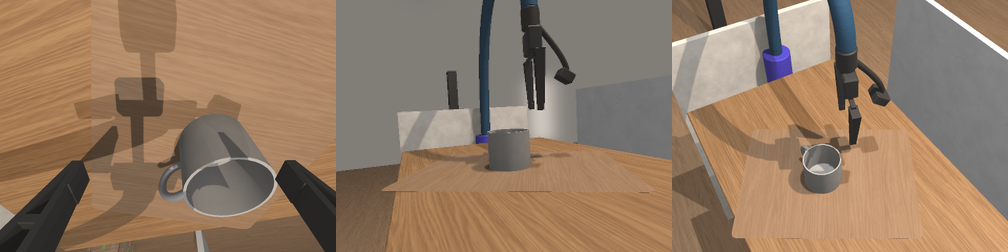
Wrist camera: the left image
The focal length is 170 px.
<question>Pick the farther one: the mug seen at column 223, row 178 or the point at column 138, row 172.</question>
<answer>point at column 138, row 172</answer>
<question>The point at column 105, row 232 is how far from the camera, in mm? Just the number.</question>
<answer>361</answer>
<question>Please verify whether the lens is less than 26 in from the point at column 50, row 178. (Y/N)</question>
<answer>Y</answer>
